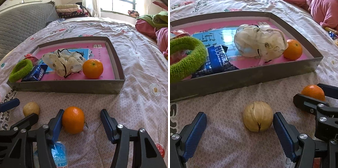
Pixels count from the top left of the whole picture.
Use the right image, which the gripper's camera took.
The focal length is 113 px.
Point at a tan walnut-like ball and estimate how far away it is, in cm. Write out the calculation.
Pixel: (258, 116)
Opposite edges: (242, 116), (273, 116)
Size in pixels = 273 - 242 = 31 px
Physical size: about 3.1 cm
Distance from the camera = focal length * physical size / size in pixels = 113 * 3.1 / 31 = 11.3 cm
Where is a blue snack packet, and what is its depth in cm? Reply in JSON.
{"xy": [216, 58], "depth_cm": 14.4}
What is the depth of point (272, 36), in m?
0.141
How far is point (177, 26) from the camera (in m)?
0.243
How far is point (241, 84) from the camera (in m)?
0.151
